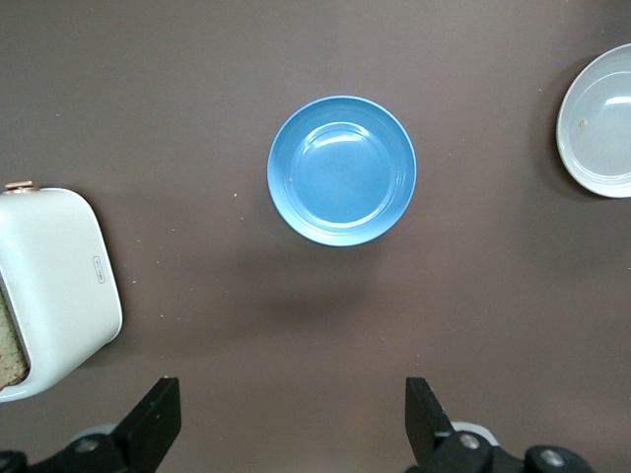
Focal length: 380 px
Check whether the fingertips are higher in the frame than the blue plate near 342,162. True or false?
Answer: false
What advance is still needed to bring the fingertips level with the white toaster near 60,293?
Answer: about 26.6cm
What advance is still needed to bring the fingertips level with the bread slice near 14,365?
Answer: about 22.5cm
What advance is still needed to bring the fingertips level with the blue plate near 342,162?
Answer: about 37.1cm
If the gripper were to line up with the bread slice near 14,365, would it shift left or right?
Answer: left
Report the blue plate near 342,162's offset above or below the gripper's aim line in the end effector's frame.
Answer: 13.8cm up
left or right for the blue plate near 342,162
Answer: right
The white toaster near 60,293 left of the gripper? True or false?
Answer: true
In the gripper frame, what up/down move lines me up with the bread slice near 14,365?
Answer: 8.8cm down
